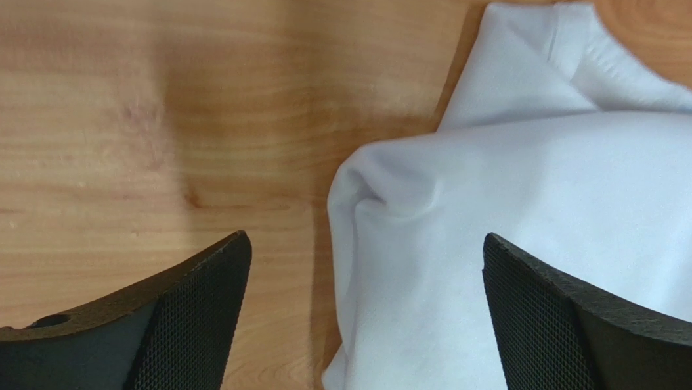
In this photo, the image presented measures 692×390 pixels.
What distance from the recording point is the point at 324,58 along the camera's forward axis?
15.9 cm

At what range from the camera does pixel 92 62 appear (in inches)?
5.71

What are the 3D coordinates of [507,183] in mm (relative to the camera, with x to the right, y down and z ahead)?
(65, -5, 166)

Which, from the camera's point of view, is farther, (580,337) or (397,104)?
(397,104)

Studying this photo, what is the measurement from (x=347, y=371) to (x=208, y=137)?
0.110 metres

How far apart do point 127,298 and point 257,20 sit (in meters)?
0.103

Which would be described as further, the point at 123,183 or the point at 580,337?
the point at 123,183

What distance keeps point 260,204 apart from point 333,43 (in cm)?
6.9

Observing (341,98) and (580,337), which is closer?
(580,337)

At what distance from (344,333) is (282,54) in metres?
0.114

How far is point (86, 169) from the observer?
157 mm

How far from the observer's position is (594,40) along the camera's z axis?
0.563ft

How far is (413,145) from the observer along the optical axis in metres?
0.158

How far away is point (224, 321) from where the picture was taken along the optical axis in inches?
4.97

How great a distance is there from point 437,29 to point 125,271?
156mm

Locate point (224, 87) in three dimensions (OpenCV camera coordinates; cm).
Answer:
(-4.4, -3.9, 15.6)

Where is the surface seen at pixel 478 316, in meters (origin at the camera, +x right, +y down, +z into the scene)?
(0.058, 0.053, 0.185)

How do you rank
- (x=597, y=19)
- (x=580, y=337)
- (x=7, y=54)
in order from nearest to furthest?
1. (x=580, y=337)
2. (x=7, y=54)
3. (x=597, y=19)

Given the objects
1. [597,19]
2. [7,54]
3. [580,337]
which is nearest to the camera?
[580,337]

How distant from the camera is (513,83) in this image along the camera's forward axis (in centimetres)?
16.2

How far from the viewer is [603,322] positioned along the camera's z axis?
74 mm

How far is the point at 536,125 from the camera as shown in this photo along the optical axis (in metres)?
0.164

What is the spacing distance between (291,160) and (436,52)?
0.233 feet
